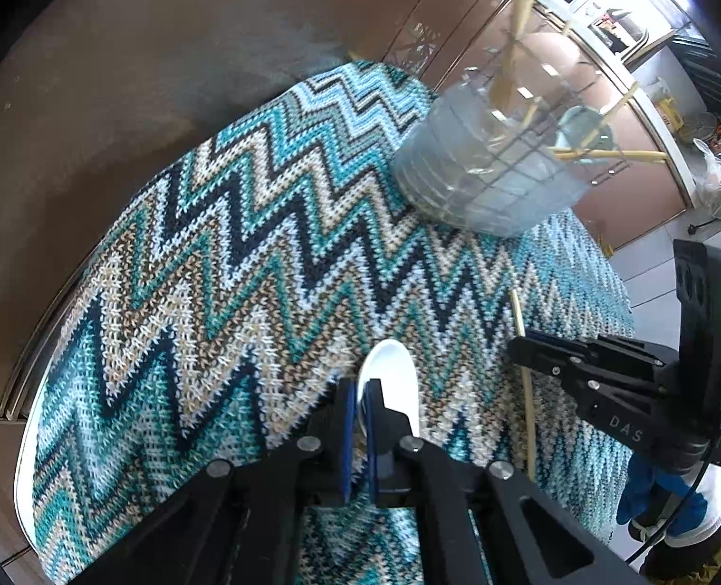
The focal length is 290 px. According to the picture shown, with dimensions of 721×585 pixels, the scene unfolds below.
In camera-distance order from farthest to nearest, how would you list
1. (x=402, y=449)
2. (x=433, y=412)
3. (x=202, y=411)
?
(x=433, y=412) > (x=202, y=411) > (x=402, y=449)

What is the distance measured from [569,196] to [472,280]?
0.105 metres

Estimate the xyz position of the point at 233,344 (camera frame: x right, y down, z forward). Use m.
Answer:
(-0.057, 0.022, 0.120)

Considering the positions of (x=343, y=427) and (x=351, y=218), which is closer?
(x=343, y=427)

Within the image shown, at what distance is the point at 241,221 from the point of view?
0.143 m

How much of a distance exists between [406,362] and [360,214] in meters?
0.093

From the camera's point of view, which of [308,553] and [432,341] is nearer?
[308,553]

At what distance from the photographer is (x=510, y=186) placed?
0.158 m

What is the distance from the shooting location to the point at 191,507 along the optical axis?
0.048 m

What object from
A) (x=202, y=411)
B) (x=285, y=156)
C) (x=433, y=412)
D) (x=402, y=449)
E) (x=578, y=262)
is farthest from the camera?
(x=578, y=262)

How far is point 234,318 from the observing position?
12.5cm

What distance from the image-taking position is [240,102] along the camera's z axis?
0.581ft

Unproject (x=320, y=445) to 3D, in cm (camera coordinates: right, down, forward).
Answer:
(-1.2, 4.5, 7.7)

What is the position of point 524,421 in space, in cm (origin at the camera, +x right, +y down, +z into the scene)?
(11.8, 9.1, 17.0)

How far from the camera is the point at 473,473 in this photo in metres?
0.067

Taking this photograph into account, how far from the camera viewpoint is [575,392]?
4.62 inches

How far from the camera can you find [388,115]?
0.237 meters

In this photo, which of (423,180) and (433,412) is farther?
(423,180)

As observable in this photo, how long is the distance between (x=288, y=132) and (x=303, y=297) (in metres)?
0.119

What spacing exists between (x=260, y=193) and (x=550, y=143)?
0.546 feet

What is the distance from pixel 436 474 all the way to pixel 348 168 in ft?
0.603

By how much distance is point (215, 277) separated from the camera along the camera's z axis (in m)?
0.127

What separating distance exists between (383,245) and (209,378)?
0.121 meters
